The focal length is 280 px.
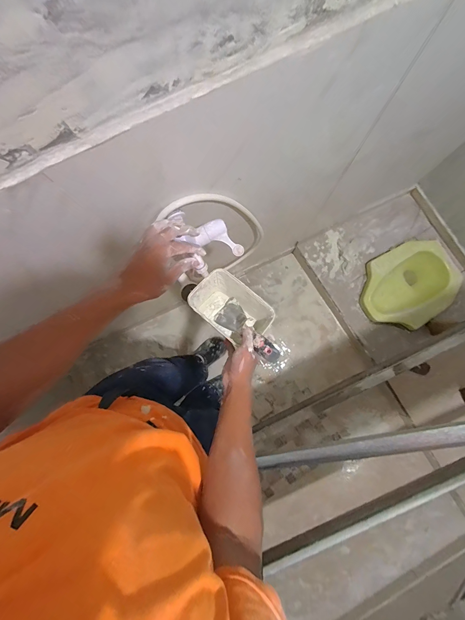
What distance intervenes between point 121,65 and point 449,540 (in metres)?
1.974

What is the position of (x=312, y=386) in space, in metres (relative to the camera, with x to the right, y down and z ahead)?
(0.383, 0.370, 1.353)

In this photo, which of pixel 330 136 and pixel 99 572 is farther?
pixel 330 136

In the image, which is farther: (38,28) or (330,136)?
(330,136)

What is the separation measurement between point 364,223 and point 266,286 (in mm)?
561

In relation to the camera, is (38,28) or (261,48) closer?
(38,28)

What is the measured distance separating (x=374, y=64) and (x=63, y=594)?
27.58 inches

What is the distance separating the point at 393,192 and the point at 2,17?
140.0 cm

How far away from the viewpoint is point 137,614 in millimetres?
188

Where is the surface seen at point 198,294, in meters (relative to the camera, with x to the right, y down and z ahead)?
(-0.075, -0.035, 0.630)

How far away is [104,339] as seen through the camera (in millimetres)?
1352

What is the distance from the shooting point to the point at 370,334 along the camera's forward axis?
127.5cm

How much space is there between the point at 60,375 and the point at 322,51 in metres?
0.562

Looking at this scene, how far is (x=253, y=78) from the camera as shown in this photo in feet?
1.204

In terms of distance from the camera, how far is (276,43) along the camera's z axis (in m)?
0.343

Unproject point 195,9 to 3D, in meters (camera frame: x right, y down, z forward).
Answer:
(-0.036, -0.293, 0.274)

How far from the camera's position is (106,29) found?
25.7cm

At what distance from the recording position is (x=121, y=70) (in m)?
0.295

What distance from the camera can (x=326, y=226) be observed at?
131.4 centimetres

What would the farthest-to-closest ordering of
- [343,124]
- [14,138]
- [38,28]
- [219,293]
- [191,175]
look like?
[219,293], [343,124], [191,175], [14,138], [38,28]

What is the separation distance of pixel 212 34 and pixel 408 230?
51.99 inches

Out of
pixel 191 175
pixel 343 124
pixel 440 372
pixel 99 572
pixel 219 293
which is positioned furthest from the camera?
pixel 440 372

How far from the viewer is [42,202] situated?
1.308ft
